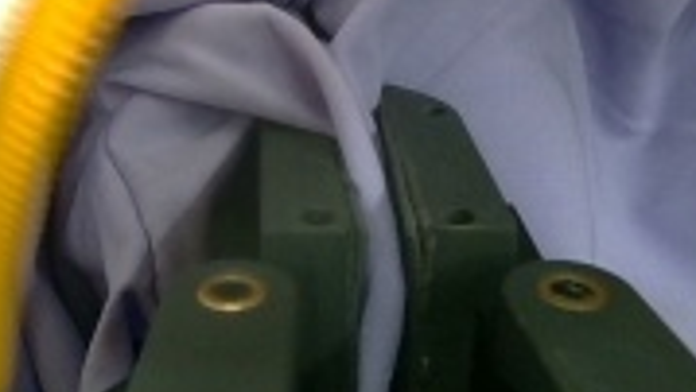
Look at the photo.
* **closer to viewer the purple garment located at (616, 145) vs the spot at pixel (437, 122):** the spot at pixel (437, 122)
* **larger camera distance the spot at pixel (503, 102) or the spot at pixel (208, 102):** the spot at pixel (503, 102)
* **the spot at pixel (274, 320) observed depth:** 66 millimeters
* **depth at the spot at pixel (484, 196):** 82 millimeters
